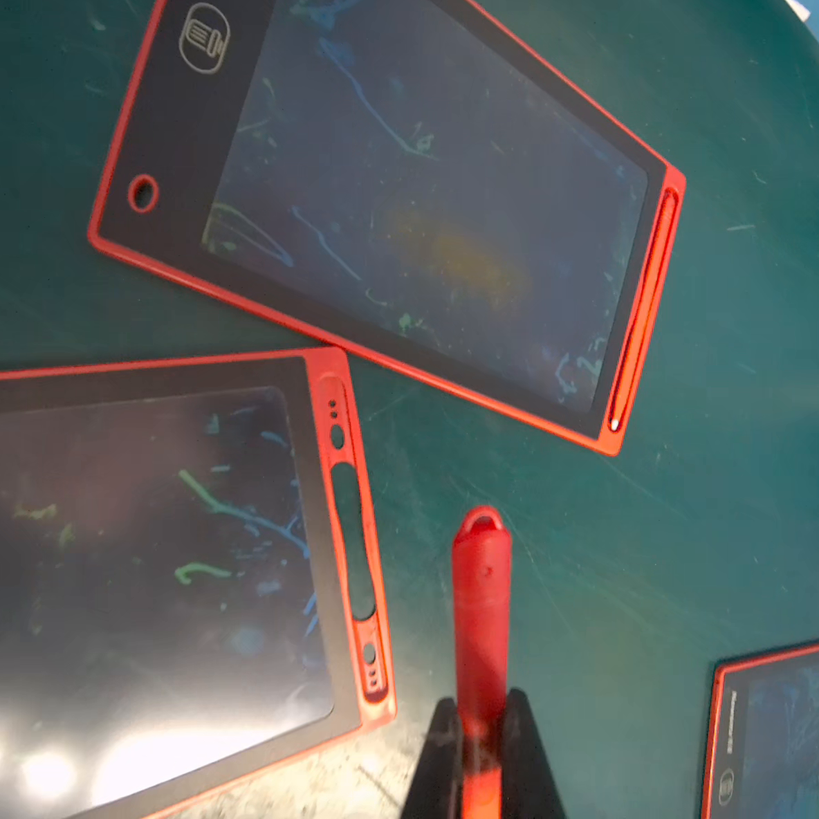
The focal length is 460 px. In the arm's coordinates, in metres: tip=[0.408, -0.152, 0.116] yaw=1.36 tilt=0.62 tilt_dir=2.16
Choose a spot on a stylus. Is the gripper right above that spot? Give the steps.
Stylus: at (481, 600)
Where the gripper would land: (367, 569)
Gap right in the picture ≈ -0.005 m (as if seen from straight overhead; perspective puts the point's pixel right of the landing spot)
Gap up in the picture ≈ 0.024 m (as if seen from straight overhead; perspective puts the point's pixel below the landing spot)
Picture right, in the arm's axes = (cos(yaw), sin(yaw)) = (cos(1.36), sin(1.36)) = (0.209, 0.978)
Picture up, in the arm's axes = (-sin(yaw), cos(yaw)) = (-0.978, 0.209)
Move = gap right * picture right + gap up * picture up = -0.005 * (0.209, 0.978) + 0.024 * (-0.978, 0.209) = (-0.025, 0.000) m
New position = tip + move = (0.408, -0.152) + (-0.025, 0.000) = (0.383, -0.152) m
Distance to move = sqrt((-0.025)^2 + 0.000^2) = 0.025 m
Lined up (within 0.02 m)? 0.025 >= 0.02, so no
